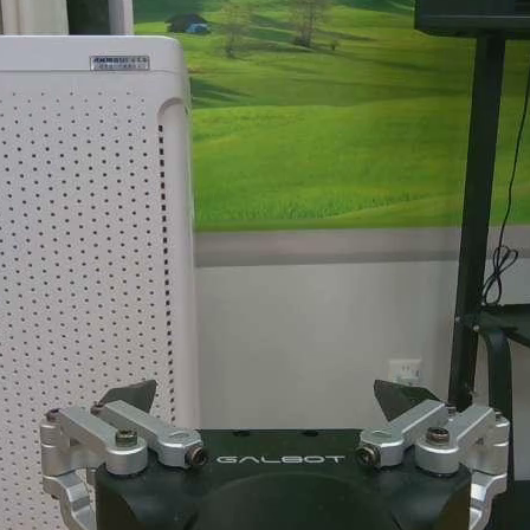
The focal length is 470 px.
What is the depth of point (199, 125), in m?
1.04
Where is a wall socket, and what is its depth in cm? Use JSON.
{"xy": [404, 370], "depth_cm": 118.2}
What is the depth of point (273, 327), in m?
1.16
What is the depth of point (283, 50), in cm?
102.6
